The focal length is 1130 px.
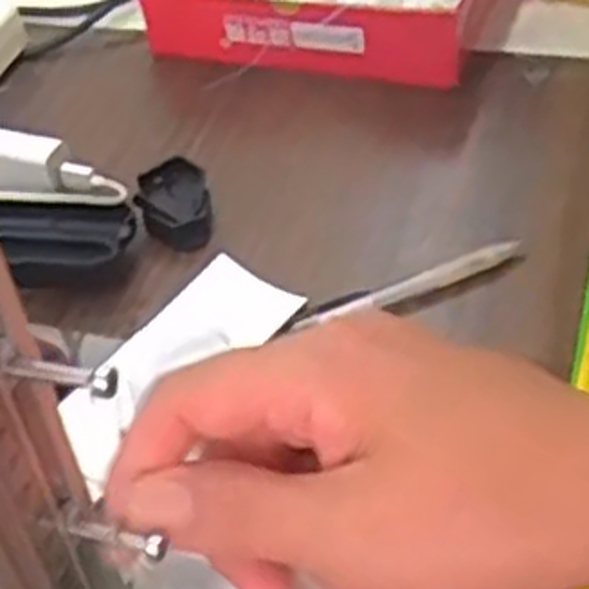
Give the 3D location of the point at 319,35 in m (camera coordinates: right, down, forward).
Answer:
(0.015, -0.157, 0.687)

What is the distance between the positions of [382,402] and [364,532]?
30 millimetres

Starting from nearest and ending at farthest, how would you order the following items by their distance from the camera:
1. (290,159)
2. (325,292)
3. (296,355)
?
(296,355) → (325,292) → (290,159)

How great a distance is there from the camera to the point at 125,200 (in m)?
0.613

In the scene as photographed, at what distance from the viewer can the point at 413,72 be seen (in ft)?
2.250

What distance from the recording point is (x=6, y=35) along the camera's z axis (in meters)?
0.740

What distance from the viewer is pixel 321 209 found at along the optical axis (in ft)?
2.025

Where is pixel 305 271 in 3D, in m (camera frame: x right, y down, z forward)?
(0.006, -0.013, 0.601)

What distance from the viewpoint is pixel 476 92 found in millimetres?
685

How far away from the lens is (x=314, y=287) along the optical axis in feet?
1.943

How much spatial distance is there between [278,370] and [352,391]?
1.8cm

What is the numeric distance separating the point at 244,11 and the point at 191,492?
47.6 cm

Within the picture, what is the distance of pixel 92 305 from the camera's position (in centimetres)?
59.9

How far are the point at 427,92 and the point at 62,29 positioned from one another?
26.4 cm

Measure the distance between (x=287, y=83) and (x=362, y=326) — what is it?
44.8 centimetres

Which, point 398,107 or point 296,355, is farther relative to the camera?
point 398,107

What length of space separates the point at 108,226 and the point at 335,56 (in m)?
0.188

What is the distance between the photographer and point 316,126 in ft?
2.173

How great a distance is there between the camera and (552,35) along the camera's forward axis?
0.706 metres

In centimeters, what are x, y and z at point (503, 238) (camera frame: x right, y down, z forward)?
(10.7, -2.9, 58.8)

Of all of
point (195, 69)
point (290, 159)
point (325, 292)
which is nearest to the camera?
point (325, 292)

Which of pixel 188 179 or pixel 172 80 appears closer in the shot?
pixel 188 179
